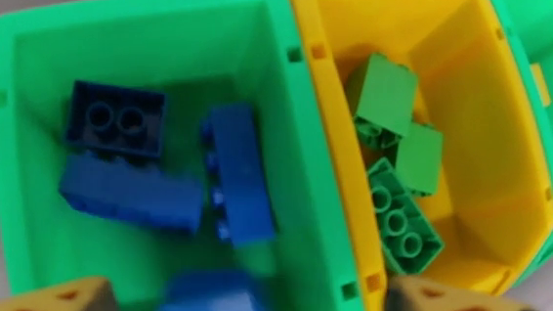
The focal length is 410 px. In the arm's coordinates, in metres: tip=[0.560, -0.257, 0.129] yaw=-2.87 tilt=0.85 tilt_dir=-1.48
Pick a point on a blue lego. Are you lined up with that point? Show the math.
Blue lego: pixel (240, 196)
Going straight down, the gripper lands at: (209, 280)
Offset right in the picture ≈ 0.014 m
Offset up in the picture ≈ 0.036 m
Picture right, in the arm's axes = (cos(yaw), sin(yaw)) = (cos(-2.87), sin(-2.87)) = (-0.963, -0.268)
Picture up, in the arm's axes = (-sin(yaw), cos(yaw)) = (0.268, -0.963)
Move = offset right × picture right + offset up × picture up = 0.014 × (-0.963, -0.268) + 0.036 × (0.268, -0.963) = (-0.004, -0.038) m
Target = tip + move = (0.560, -0.257) + (-0.004, -0.038) = (0.556, -0.295) m
Distance to move = √((-0.004)² + (-0.038)²) = 0.038 m
Lined up (within 0.02 m)? 0.038 ≥ 0.02, so no
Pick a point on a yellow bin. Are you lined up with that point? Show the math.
Yellow bin: pixel (492, 212)
Going straight down, the gripper lands at: (209, 280)
Offset right in the picture ≈ 0.159 m
Offset up in the picture ≈ 0.022 m
Picture right, in the arm's axes = (cos(yaw), sin(yaw)) = (cos(-2.87), sin(-2.87)) = (-0.963, -0.268)
Picture up, in the arm's axes = (-sin(yaw), cos(yaw)) = (0.268, -0.963)
Move = offset right × picture right + offset up × picture up = 0.159 × (-0.963, -0.268) + 0.022 × (0.268, -0.963) = (-0.147, -0.064) m
Target = tip + move = (0.560, -0.257) + (-0.147, -0.064) = (0.413, -0.321) m
Distance to move = √((-0.147)² + (-0.064)²) = 0.160 m
Lined up (within 0.02 m)? 0.160 ≥ 0.02, so no
